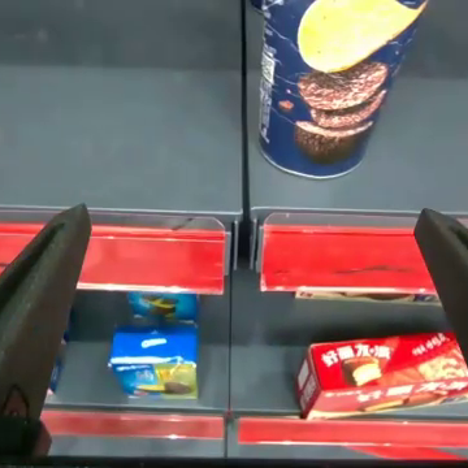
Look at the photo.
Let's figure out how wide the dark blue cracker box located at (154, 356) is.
9.6 centimetres
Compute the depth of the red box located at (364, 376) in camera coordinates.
49.2 centimetres
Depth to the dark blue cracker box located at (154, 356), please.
47.6 centimetres
